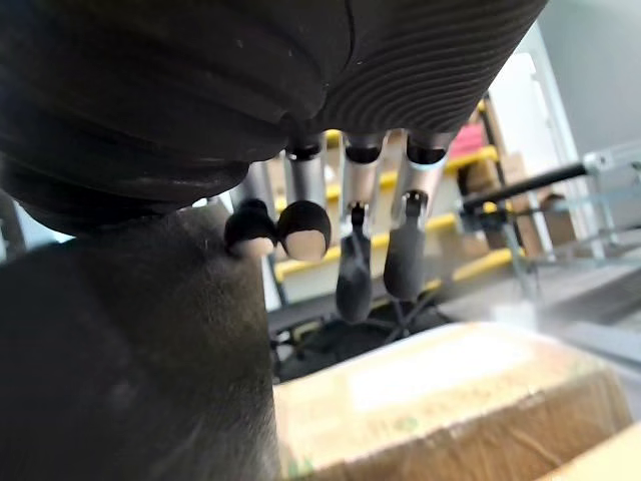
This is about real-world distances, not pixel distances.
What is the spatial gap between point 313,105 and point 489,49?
0.121ft

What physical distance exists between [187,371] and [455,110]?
0.096 meters

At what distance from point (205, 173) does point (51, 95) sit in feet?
0.101

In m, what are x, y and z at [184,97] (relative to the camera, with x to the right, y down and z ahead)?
(-0.022, -0.026, 0.051)

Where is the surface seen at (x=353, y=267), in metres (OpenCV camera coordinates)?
(0.016, 0.006, 0.121)

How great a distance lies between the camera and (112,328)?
0.059m

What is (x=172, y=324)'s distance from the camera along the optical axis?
6.8 cm

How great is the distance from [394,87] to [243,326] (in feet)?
0.264

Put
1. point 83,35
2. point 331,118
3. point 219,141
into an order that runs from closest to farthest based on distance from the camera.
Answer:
point 83,35
point 219,141
point 331,118

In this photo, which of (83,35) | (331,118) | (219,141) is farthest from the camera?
(331,118)

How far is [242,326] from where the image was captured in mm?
99

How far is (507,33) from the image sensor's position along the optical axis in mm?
59

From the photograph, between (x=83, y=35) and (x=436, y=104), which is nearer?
(x=83, y=35)

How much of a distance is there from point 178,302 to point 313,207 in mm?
66

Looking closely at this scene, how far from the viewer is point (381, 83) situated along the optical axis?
0.071 m

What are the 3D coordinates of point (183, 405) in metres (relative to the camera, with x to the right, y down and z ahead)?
(-0.031, 0.037, 0.073)

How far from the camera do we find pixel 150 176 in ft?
0.201

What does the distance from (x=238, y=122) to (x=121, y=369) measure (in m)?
0.054

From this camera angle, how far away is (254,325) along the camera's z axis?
10.4cm

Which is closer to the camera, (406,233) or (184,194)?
(184,194)

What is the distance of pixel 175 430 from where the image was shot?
0.065 metres

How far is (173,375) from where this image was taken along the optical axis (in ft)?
0.229

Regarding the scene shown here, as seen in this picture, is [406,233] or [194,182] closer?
[194,182]
